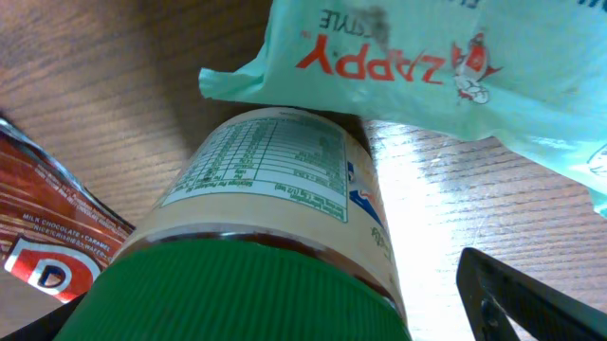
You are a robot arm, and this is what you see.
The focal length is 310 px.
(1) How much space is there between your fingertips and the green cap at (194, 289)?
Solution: 5 centimeters.
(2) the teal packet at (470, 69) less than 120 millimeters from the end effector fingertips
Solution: Yes.
